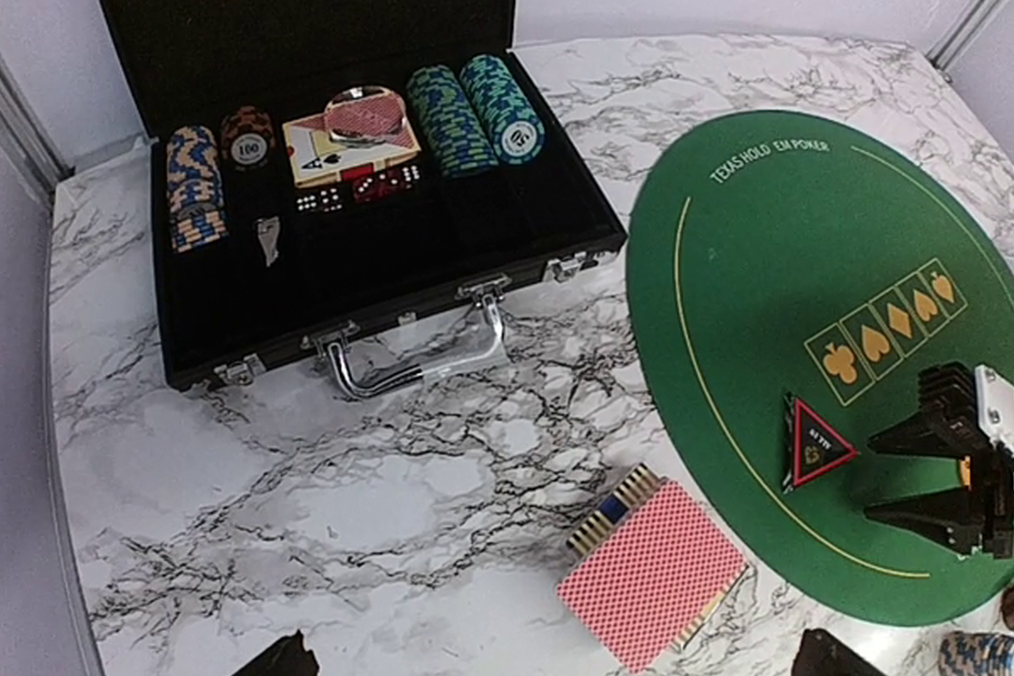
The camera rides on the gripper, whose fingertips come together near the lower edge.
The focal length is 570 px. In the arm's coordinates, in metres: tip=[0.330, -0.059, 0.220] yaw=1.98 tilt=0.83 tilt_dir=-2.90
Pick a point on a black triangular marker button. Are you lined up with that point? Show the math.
Black triangular marker button: pixel (820, 450)
Going straight down, the gripper lands at: (484, 625)
Error right in the image ≈ 0.225 m
Error up in the image ≈ 0.101 m
Image right, in the arm's axes = (cos(yaw), sin(yaw)) = (cos(1.98), sin(1.98)) = (-0.398, 0.917)
Image up, in the arm's axes = (-sin(yaw), cos(yaw)) = (-0.917, -0.398)
Move = error right * image right + error up * image up = 0.225 * (-0.398, 0.917) + 0.101 * (-0.917, -0.398) = (-0.182, 0.166) m
Target = tip + move = (0.330, -0.059) + (-0.182, 0.166) = (0.148, 0.107) m
Distance to move = sqrt((-0.182)^2 + 0.166^2) = 0.246 m
Lined up (within 0.02 m)? 0.246 >= 0.02, so no
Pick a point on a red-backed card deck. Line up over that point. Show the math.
Red-backed card deck: pixel (644, 587)
Going straight down, the gripper lands at: (484, 625)
Error right in the image ≈ 0.079 m
Error up in the image ≈ 0.018 m
Image right, in the arm's axes = (cos(yaw), sin(yaw)) = (cos(1.98), sin(1.98)) = (-0.398, 0.917)
Image up, in the arm's axes = (-sin(yaw), cos(yaw)) = (-0.917, -0.398)
Move = error right * image right + error up * image up = 0.079 * (-0.398, 0.917) + 0.018 * (-0.917, -0.398) = (-0.048, 0.065) m
Target = tip + move = (0.330, -0.059) + (-0.048, 0.065) = (0.282, 0.006) m
Distance to move = sqrt((-0.048)^2 + 0.065^2) = 0.081 m
Lined up to begin with (within 0.02 m)? 0.081 >= 0.02, so no
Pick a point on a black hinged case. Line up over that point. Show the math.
Black hinged case: pixel (217, 38)
Going straight down, the gripper lands at: (484, 625)
Error right in the image ≈ -0.203 m
Error up in the image ≈ 0.340 m
Image right, in the arm's axes = (cos(yaw), sin(yaw)) = (cos(1.98), sin(1.98)) = (-0.398, 0.917)
Image up, in the arm's axes = (-sin(yaw), cos(yaw)) = (-0.917, -0.398)
Move = error right * image right + error up * image up = -0.203 * (-0.398, 0.917) + 0.340 * (-0.917, -0.398) = (-0.231, -0.321) m
Target = tip + move = (0.330, -0.059) + (-0.231, -0.321) = (0.099, -0.380) m
Distance to move = sqrt((-0.231)^2 + (-0.321)^2) = 0.395 m
Lined up to begin with (within 0.02 m)? 0.395 >= 0.02, so no
